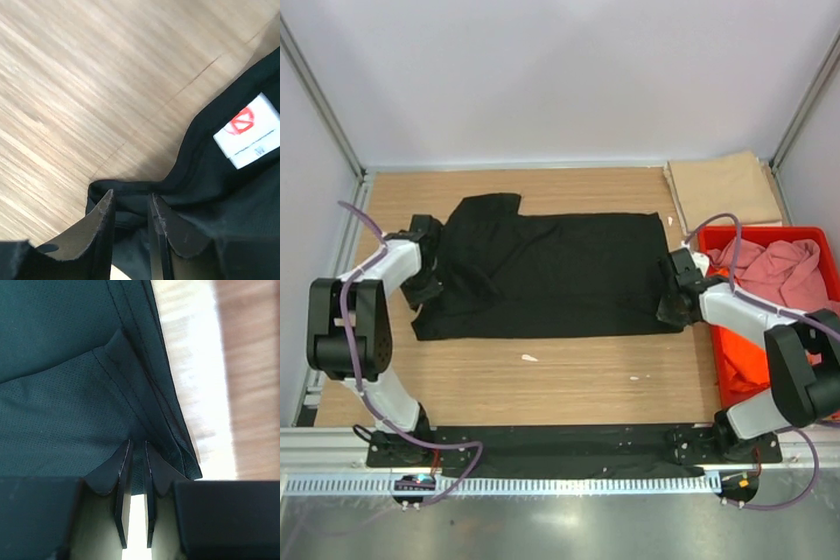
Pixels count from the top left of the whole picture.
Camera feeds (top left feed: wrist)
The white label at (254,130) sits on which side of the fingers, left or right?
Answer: right
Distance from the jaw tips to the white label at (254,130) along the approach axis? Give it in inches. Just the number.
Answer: 0.7
